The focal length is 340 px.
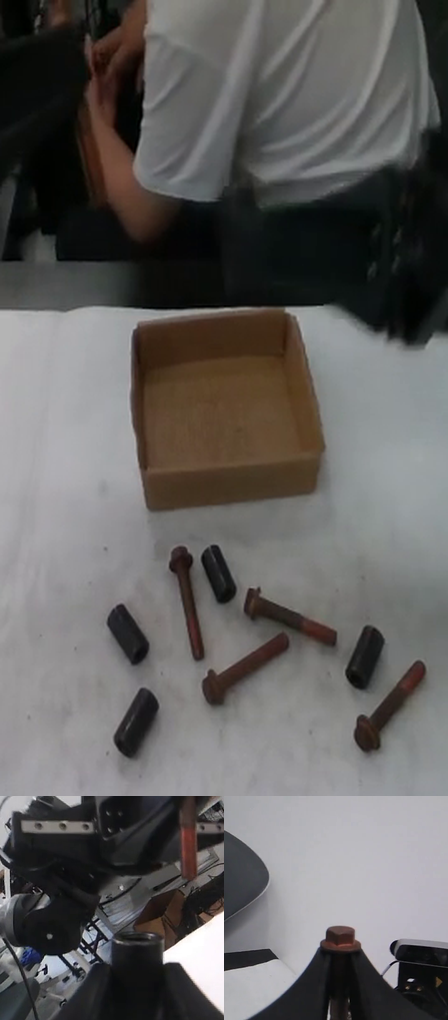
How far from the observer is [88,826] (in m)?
0.224

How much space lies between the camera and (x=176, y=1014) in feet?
0.295

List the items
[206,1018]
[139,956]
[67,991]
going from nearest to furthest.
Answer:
[206,1018] → [139,956] → [67,991]

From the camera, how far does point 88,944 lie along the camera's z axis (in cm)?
292.5

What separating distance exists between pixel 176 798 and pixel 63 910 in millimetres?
165

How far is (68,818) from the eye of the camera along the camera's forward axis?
0.225 m

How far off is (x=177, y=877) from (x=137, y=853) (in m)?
2.980

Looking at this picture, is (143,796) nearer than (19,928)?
Yes

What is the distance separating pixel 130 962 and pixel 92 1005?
2.1cm

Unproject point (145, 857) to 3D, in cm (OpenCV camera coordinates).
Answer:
(2.2, -3.3, 22.4)

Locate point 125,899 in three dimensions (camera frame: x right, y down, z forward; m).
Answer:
(0.146, -0.088, 3.562)

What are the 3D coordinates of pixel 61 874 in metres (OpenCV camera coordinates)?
(-0.042, -0.028, 0.289)

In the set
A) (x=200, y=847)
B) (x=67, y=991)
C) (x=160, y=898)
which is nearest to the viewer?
(x=200, y=847)

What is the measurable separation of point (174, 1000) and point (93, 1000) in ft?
0.072

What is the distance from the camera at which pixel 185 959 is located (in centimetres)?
67.7

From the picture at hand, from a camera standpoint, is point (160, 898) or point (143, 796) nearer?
point (143, 796)

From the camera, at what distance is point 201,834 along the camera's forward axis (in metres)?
0.249

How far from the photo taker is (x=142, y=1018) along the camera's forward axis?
10.7 centimetres

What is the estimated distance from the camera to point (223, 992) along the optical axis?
538mm

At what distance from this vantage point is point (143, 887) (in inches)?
134.49

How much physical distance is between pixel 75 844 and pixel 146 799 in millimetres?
61

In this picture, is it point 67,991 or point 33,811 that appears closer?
point 33,811
